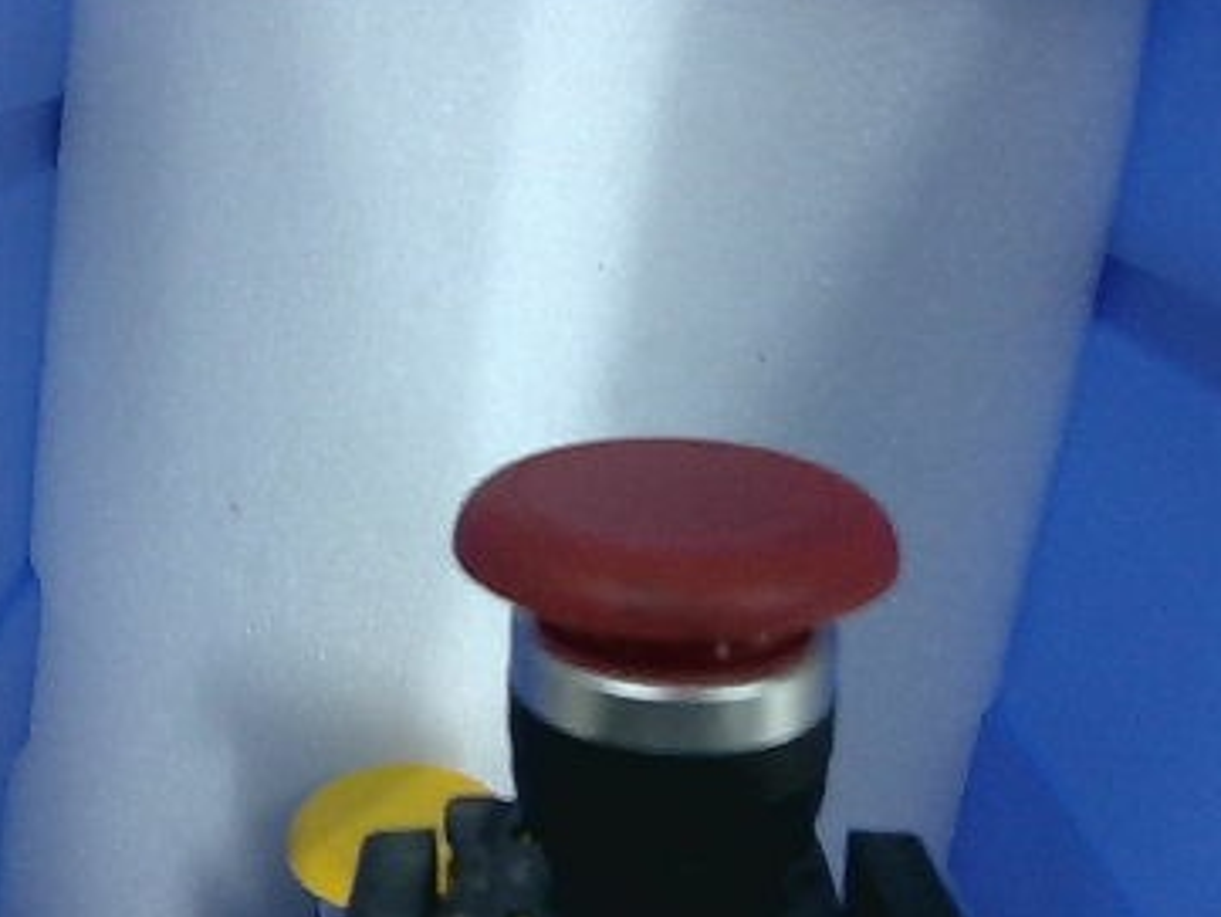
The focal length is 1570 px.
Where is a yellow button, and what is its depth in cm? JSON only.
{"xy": [363, 803], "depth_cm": 27.2}
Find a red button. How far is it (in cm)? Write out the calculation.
Location: (664, 556)
Edge pixels: (461, 558), (897, 558)
Size in pixels = 897 - 461 = 436 px
True size: about 4.0 cm
Distance = focal length * true size / size in pixels = 1570 * 4.0 / 436 = 14.4 cm
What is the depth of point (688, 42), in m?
0.26
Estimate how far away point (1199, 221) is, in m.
0.23
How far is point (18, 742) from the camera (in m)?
0.28
